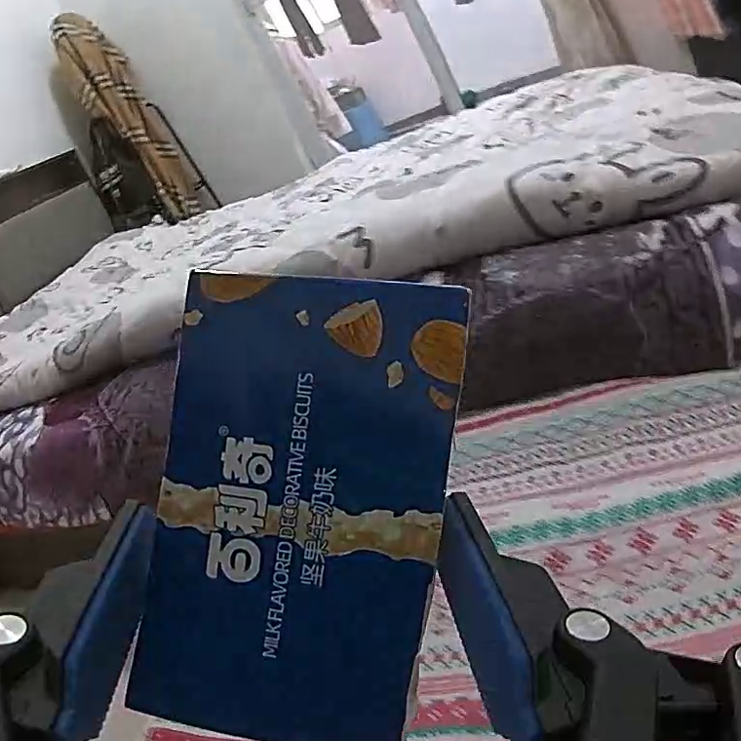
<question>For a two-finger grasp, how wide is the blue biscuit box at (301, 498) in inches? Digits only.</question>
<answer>2.0</answer>
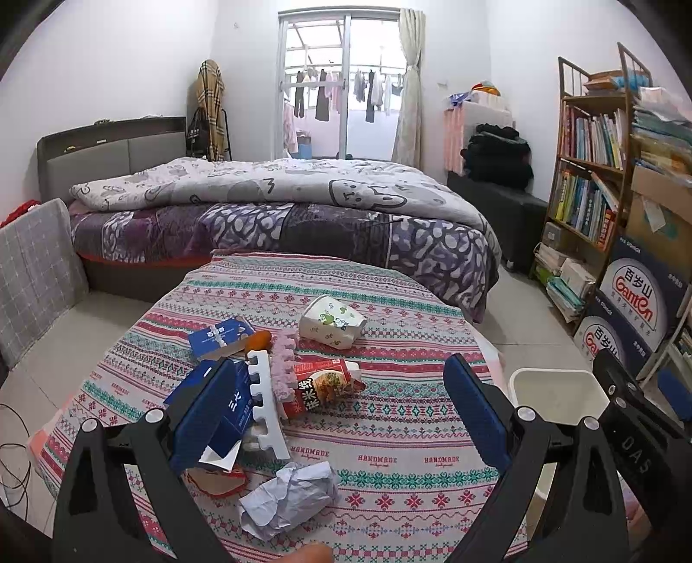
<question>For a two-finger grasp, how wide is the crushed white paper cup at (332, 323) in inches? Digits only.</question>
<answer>3.3</answer>
